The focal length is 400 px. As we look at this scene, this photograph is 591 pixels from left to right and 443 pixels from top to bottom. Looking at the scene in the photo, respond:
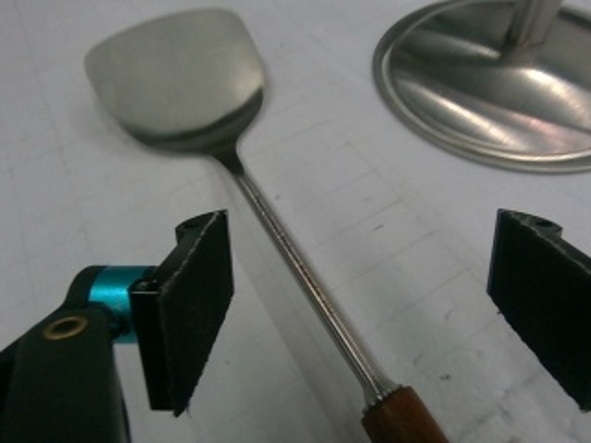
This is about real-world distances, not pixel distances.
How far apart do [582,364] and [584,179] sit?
0.12m

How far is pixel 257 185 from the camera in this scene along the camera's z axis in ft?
0.58

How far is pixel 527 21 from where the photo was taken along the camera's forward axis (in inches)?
7.09

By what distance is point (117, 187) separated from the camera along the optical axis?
0.608ft

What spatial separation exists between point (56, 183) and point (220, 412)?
0.13m

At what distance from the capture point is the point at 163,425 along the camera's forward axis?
0.411 ft

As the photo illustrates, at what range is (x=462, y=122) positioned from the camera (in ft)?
0.59

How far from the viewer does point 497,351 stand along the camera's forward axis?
126 mm

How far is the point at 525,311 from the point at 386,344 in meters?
0.06

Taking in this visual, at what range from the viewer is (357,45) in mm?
231

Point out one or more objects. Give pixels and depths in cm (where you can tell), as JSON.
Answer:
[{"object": "wooden handle", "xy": [403, 419], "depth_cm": 10.5}, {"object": "spatula", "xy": [178, 78]}]

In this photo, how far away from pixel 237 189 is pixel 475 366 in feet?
0.38

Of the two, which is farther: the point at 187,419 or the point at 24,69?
the point at 24,69

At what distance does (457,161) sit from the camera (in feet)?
0.57

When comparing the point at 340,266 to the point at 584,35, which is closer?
the point at 340,266

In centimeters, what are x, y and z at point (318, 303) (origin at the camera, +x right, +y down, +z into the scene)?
(0.8, 2.9, 14.3)

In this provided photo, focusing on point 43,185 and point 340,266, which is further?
point 43,185

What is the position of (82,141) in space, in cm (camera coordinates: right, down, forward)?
(-10.6, -4.0, 20.6)
